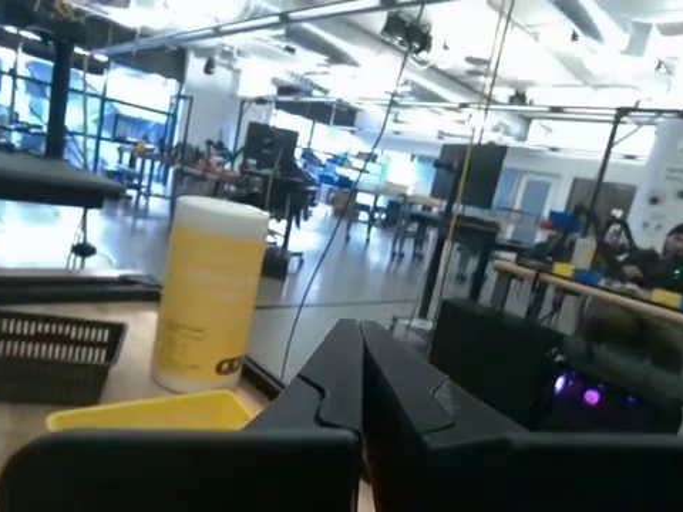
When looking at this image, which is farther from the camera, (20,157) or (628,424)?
(628,424)

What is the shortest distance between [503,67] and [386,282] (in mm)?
2312

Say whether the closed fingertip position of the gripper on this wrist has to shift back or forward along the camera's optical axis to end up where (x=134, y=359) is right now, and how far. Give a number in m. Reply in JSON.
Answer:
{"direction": "forward", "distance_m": 0.447}

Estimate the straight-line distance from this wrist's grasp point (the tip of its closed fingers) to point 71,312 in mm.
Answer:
671

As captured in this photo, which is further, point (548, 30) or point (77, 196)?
point (548, 30)

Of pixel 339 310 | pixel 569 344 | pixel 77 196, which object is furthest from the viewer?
pixel 339 310

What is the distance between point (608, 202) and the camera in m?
3.572

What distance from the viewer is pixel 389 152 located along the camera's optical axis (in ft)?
15.444

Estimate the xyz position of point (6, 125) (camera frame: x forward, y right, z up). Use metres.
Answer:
(3.319, -2.514, 0.978)

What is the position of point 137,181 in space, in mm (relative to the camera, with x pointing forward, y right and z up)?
(4363, -1977, 723)

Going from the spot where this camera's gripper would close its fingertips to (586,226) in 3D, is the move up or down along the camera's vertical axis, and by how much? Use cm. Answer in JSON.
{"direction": "up", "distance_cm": 21.8}

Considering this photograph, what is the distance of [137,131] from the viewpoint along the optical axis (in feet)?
14.123

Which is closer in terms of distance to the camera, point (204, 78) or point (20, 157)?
point (20, 157)

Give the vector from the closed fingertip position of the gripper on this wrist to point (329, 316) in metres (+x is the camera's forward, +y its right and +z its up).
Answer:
(3.501, -0.104, -0.454)

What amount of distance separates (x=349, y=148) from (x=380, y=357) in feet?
16.240

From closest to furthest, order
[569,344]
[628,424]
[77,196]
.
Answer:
1. [77,196]
2. [628,424]
3. [569,344]

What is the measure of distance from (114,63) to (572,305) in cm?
435.6

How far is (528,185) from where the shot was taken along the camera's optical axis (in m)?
4.316

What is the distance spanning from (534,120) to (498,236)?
1838 mm

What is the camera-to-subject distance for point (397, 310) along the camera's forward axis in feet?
13.234

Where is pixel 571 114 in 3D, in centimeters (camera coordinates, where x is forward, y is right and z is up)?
(424.0, 206.9, 127.8)

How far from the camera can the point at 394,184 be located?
15.509ft

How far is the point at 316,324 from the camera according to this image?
333.1cm

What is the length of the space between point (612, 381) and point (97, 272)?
2.206 metres

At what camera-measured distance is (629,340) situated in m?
2.579

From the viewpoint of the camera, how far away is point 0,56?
10.817 feet

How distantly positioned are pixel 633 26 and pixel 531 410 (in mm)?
3042
